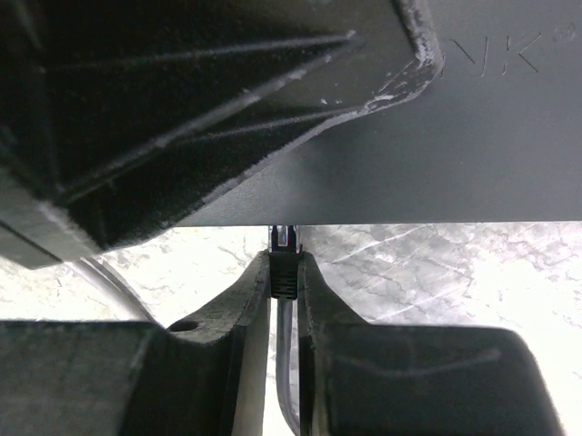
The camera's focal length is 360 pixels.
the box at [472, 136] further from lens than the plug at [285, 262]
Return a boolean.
False
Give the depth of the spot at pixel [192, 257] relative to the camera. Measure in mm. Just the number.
158
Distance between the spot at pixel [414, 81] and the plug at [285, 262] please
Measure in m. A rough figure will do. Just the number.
0.08
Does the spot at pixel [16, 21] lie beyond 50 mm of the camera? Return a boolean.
False
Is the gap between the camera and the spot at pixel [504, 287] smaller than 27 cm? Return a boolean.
True
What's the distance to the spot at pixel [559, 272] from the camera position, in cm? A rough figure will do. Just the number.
14
